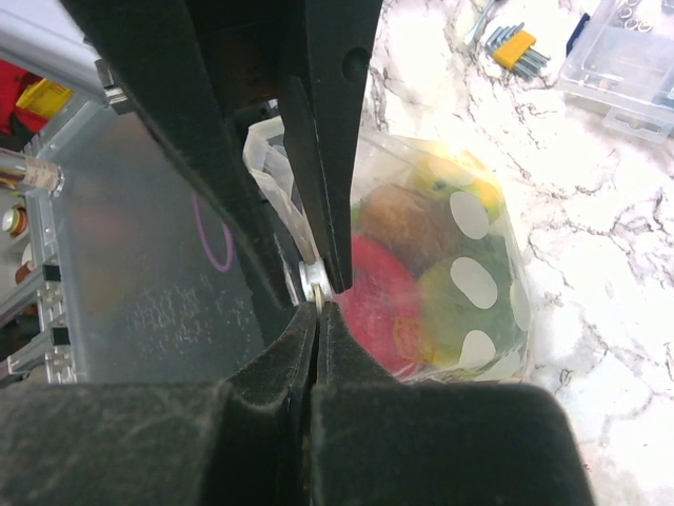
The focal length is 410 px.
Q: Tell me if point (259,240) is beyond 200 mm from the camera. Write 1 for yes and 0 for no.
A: 0
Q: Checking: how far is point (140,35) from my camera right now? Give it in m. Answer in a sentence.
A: Seen from the camera, point (140,35) lies at a depth of 0.078 m.
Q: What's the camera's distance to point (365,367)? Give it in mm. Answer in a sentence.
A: Along the camera's viewing axis, point (365,367) is 85 mm out.
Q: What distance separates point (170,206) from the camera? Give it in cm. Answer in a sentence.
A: The camera is separated from point (170,206) by 58.8 cm.
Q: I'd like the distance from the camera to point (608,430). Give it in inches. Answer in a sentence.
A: From the viewpoint of this photo, point (608,430) is 12.3 in away.
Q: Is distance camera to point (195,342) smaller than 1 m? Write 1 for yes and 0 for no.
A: 1
